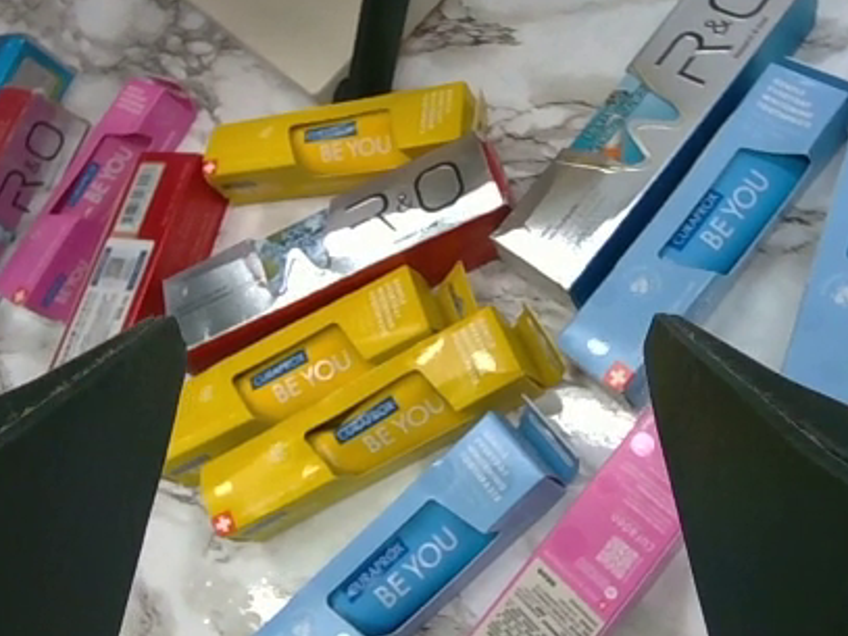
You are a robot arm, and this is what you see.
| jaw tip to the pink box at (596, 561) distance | 19.6 centimeters |
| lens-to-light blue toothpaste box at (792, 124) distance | 34.7 centimeters |
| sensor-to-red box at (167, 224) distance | 45.2 centimeters |
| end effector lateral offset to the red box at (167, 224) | Left 14.5 centimeters |
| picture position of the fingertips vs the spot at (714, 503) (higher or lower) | Higher |
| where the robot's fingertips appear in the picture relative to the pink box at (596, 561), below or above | Above |
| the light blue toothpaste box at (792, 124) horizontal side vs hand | Right |
